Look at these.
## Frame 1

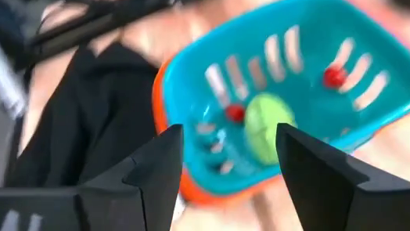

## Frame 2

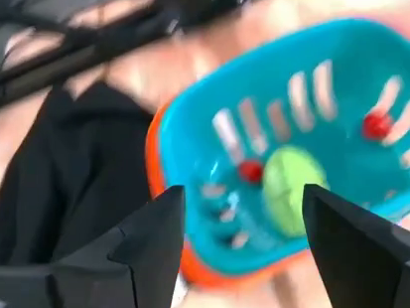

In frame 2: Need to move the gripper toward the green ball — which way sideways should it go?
right
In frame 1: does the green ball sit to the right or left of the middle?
right
